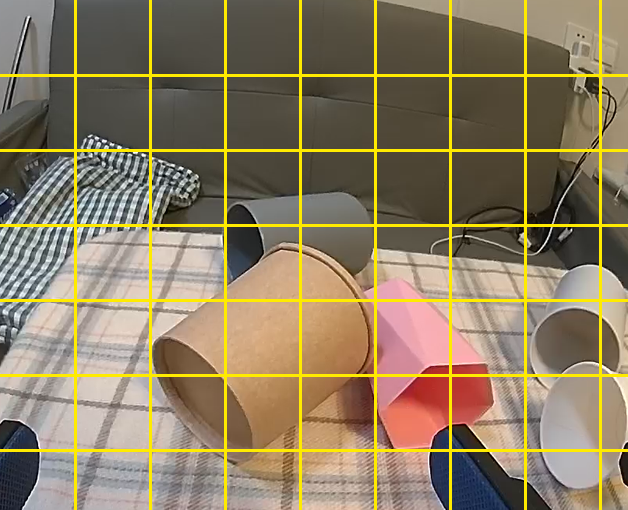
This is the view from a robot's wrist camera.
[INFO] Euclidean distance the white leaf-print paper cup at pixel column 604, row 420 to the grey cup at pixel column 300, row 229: 9in
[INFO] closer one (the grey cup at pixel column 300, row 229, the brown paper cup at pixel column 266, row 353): the brown paper cup
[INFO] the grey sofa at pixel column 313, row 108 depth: 37in
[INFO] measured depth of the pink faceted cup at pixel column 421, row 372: 9in
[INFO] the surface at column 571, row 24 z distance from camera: 38in
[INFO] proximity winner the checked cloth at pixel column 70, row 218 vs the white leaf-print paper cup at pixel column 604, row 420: the white leaf-print paper cup
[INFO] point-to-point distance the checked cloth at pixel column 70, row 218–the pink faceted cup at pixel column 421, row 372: 27in
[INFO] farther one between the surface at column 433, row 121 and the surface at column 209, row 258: the surface at column 433, row 121
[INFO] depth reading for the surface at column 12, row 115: 34in
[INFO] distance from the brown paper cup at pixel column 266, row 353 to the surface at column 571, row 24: 47in
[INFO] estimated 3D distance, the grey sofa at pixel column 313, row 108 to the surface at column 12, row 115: 26in
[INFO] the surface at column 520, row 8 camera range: 38in
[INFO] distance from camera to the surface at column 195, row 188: 37in
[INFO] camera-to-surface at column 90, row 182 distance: 32in
